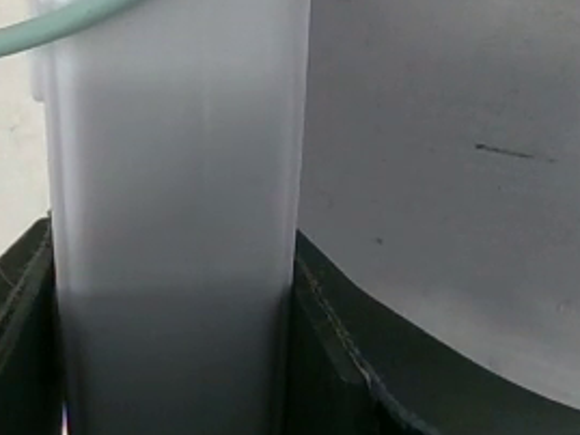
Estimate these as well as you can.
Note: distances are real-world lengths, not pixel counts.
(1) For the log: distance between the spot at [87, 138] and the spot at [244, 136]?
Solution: 1.8 cm
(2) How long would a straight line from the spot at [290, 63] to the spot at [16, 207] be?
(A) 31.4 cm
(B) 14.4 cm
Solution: B
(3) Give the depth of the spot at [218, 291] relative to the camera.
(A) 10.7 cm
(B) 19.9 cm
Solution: A
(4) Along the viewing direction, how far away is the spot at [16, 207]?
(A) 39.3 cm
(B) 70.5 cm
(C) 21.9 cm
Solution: C
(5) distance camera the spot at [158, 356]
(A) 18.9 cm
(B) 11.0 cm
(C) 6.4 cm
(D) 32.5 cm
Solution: B
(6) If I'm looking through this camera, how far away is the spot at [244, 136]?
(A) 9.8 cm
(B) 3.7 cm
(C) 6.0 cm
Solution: A
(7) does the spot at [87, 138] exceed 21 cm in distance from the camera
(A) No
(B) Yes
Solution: A
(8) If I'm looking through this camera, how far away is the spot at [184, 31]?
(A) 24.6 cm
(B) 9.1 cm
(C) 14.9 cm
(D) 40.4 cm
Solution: B
